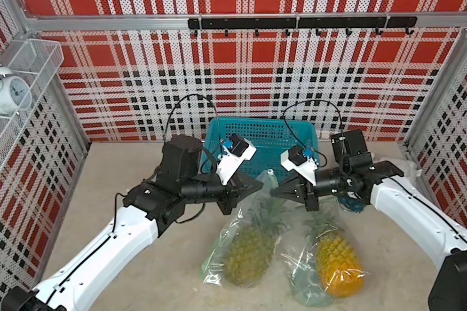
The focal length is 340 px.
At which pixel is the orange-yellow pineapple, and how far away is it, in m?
(341, 265), 0.826 m
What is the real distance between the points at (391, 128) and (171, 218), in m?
0.970
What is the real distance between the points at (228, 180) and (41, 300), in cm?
34.9
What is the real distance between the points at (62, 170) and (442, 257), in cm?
108.7
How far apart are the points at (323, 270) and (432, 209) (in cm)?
36.2
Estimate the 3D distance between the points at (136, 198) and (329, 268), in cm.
51.7
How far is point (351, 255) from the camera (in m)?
0.848
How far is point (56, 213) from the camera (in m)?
1.105
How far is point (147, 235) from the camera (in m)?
0.530
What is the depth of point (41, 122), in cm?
102.1
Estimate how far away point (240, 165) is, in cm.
63.9
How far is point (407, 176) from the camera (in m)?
0.984
